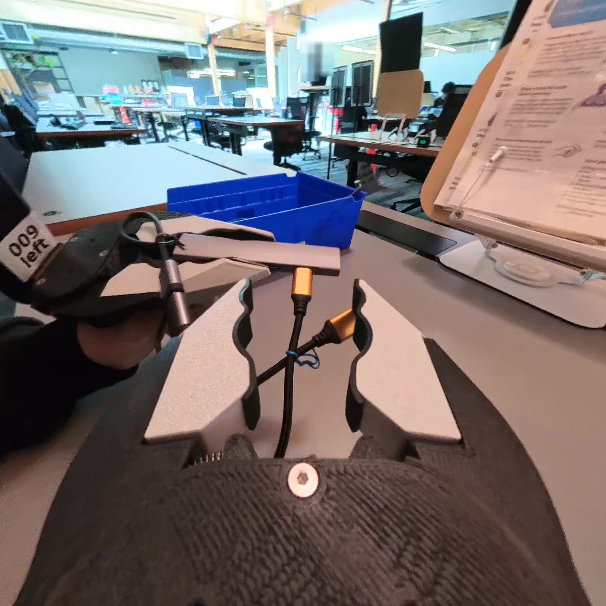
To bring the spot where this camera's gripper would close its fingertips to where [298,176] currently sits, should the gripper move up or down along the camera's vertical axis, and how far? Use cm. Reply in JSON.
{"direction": "up", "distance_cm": 26.9}

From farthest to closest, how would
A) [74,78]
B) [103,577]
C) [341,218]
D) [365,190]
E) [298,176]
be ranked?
[74,78] → [365,190] → [298,176] → [341,218] → [103,577]

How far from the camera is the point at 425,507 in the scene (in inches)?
1.81

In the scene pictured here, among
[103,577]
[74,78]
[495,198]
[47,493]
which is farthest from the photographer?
[74,78]

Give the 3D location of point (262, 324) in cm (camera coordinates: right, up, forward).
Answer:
(-5.3, -2.8, 32.7)

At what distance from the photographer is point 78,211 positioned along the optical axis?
0.578 metres

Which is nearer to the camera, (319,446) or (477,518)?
(477,518)

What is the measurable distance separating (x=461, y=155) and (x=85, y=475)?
0.478 metres

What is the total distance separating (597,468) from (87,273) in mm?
401

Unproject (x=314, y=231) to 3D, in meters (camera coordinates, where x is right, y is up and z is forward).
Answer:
(0.020, 0.118, 0.421)

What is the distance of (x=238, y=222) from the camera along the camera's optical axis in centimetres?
32.9

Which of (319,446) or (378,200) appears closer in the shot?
(319,446)

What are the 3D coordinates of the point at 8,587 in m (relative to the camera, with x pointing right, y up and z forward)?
(-0.171, -0.166, 0.148)

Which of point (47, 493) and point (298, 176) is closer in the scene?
point (47, 493)

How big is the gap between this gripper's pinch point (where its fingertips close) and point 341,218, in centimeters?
32.1

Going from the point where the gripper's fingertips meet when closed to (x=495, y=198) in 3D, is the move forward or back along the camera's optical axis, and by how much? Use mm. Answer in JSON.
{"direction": "forward", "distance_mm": 176}

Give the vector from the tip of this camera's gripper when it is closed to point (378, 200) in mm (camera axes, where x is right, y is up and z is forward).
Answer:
(935, 1251, 2978)

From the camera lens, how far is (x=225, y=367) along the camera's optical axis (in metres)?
0.079

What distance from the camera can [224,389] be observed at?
2.81 inches

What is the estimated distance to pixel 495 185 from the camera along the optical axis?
13.02 inches

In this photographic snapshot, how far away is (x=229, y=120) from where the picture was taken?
9.959 ft

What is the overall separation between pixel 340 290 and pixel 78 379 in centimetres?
31.3

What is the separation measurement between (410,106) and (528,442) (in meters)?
1.997

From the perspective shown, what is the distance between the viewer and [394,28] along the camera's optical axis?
1431 millimetres

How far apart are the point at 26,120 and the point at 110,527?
4.485 meters

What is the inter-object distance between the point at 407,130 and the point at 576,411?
227.7 cm

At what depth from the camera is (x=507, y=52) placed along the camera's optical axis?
1.081 ft
